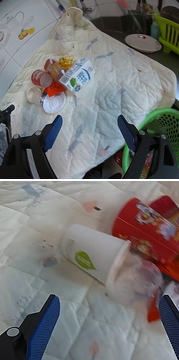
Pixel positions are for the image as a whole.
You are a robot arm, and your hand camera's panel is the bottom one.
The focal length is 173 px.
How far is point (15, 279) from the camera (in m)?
0.223
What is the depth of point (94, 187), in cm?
31.1
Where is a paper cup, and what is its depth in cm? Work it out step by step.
Position in the image: (92, 254)
Edge pixels: (83, 270), (102, 232)
Span in pixels = sqrt((102 - 83)**2 + (270 - 232)**2) = 42 px
Actual span ~ 5.7 cm
Distance from the camera = focal length * actual span / span in pixels = 173 * 5.7 / 42 = 23.5 cm
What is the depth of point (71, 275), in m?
0.250
